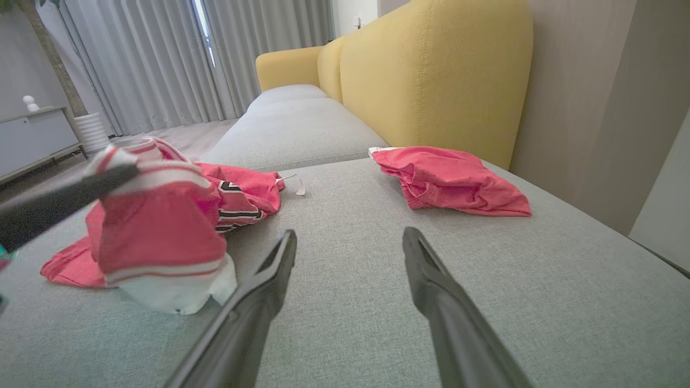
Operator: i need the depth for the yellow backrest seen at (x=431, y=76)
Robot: 59.6 cm
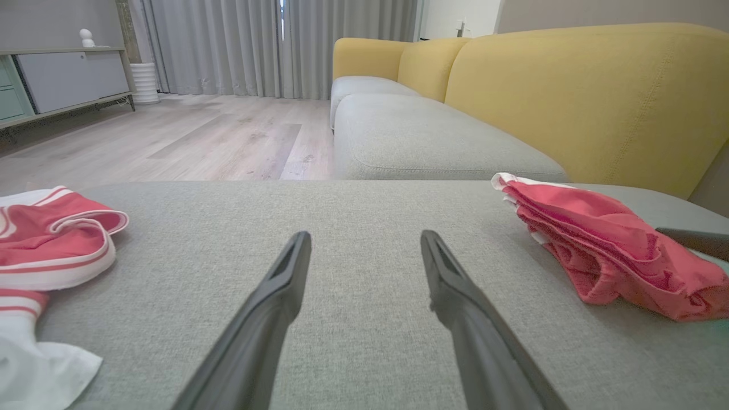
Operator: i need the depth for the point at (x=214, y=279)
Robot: 21.8 cm
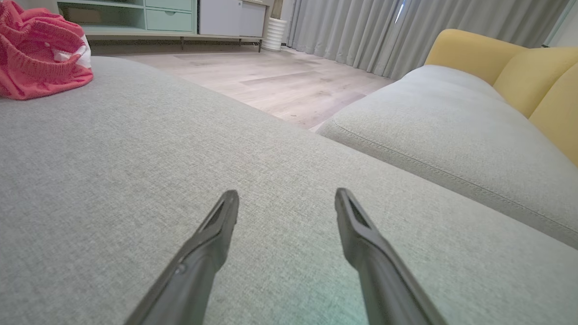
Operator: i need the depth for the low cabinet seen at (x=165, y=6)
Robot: 181.9 cm
